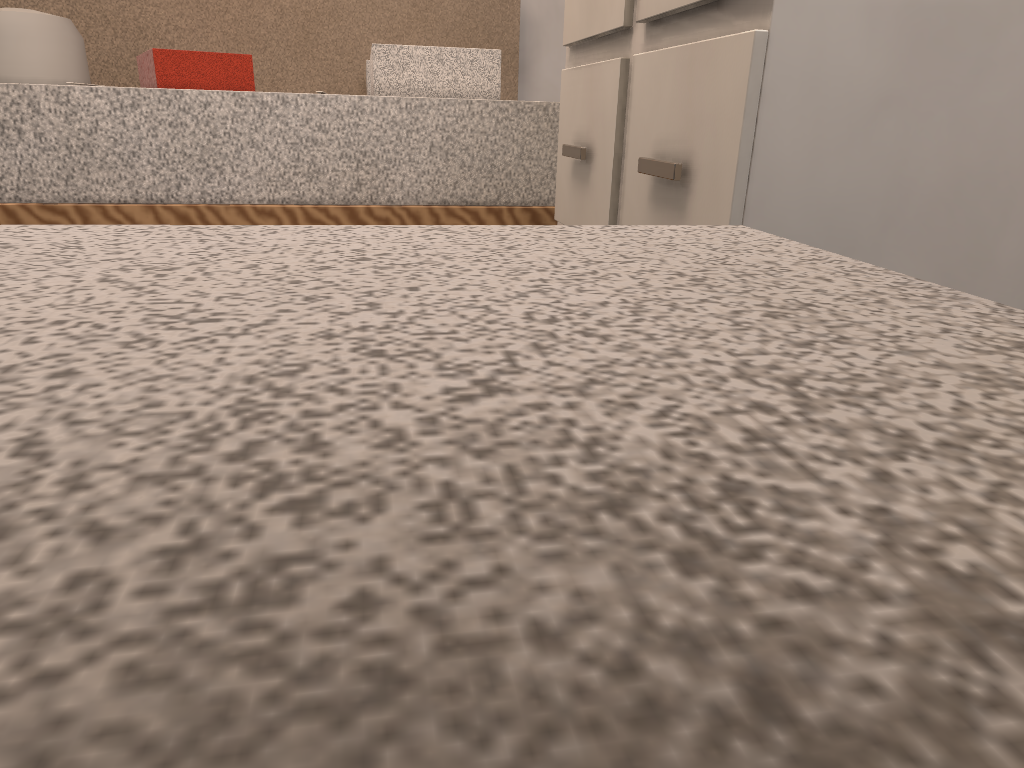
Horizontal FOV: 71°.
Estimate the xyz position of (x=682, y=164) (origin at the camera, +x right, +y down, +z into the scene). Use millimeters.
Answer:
(204, -262, 851)

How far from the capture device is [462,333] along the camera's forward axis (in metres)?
0.195

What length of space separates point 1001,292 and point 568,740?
0.974m

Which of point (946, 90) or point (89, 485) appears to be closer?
point (89, 485)

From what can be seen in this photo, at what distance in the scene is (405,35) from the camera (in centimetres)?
304.4

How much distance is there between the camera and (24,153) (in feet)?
5.145

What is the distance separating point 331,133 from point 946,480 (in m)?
1.737

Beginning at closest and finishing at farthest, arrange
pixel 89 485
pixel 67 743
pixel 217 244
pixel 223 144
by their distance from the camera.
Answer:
pixel 67 743, pixel 89 485, pixel 217 244, pixel 223 144

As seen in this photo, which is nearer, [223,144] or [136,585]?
[136,585]

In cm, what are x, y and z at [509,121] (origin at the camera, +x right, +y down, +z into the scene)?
(-0.6, -64.1, 173.9)

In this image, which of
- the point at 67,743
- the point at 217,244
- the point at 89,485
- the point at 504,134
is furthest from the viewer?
the point at 504,134

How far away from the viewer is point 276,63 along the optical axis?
9.806ft

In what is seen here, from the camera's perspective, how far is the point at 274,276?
25.5 cm

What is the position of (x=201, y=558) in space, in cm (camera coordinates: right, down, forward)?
(-4.1, 2.3, 9.5)

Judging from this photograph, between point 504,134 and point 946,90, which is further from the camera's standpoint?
point 504,134

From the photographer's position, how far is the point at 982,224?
2.643ft

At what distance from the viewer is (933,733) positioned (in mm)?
71

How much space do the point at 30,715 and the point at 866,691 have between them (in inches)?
3.35

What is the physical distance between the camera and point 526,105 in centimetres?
173.4

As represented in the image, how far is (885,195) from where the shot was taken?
0.770 m

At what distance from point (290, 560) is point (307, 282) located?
16.8cm

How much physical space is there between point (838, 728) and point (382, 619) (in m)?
0.050

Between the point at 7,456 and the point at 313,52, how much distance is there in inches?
129.64
